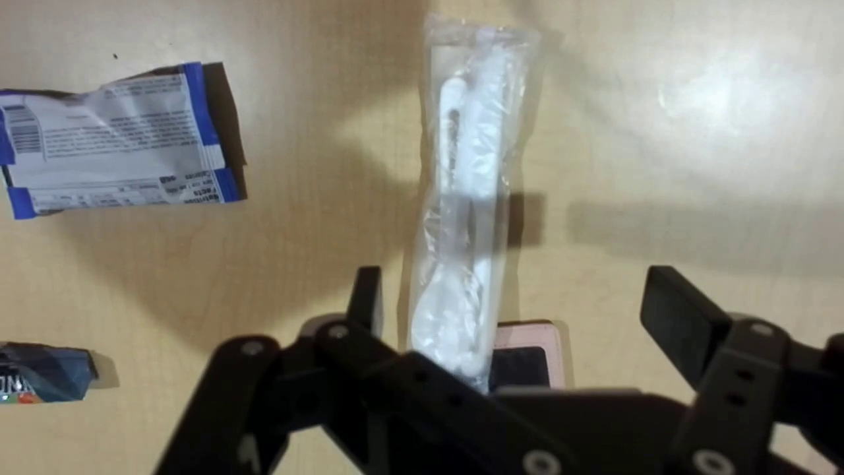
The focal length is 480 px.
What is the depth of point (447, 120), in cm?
22.8
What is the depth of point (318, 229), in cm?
26.8
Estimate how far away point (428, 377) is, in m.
0.091
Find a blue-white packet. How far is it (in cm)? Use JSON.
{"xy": [115, 146], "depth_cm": 24.4}
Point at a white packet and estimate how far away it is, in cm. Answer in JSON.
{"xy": [482, 57], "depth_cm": 22.4}
